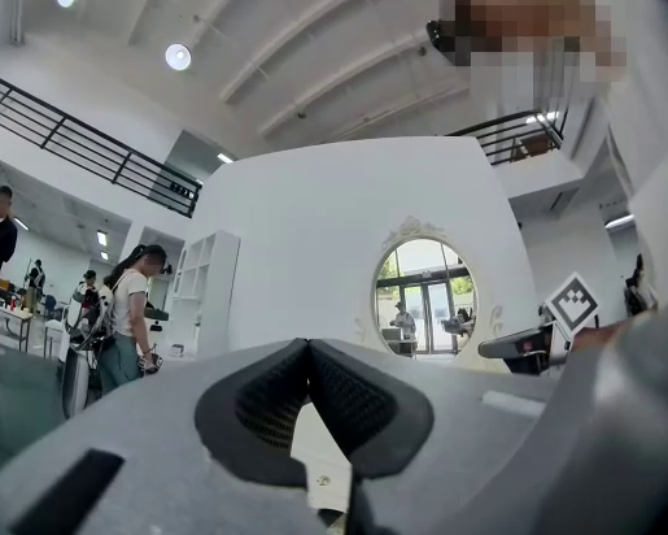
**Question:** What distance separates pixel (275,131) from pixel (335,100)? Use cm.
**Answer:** around 198.2 cm

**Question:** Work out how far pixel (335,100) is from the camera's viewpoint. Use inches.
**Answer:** around 158.4 in

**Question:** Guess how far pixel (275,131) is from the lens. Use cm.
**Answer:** around 477.0 cm

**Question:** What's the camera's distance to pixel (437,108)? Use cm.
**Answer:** around 400.8 cm

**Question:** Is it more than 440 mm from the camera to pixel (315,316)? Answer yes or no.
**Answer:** yes

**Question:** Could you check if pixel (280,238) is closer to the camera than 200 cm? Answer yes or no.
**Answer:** yes

